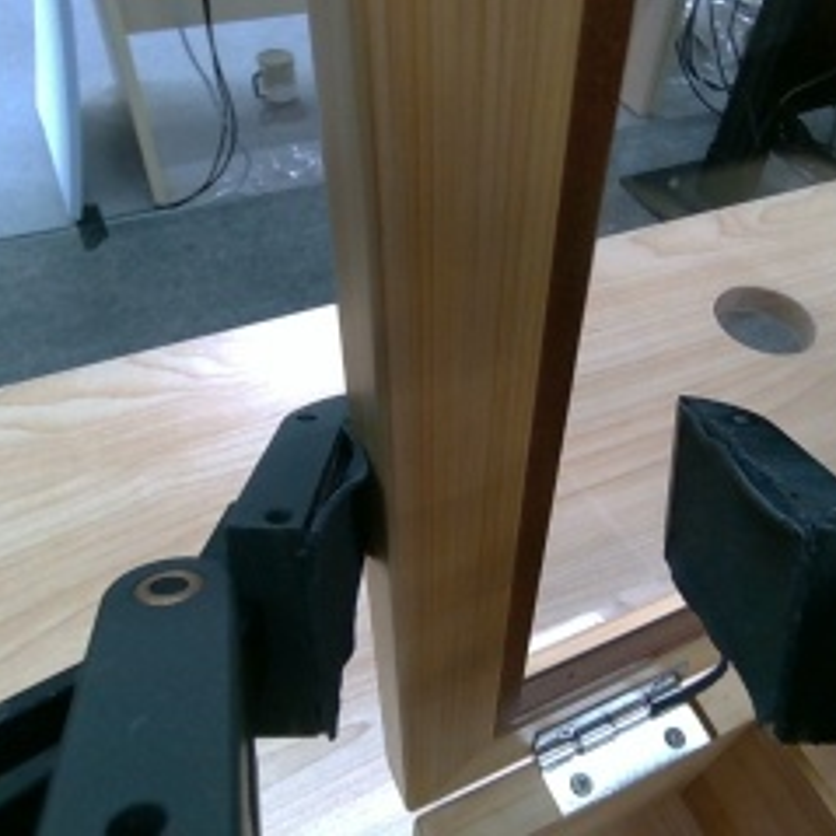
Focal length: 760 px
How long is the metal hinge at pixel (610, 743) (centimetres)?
About 3.6 cm.
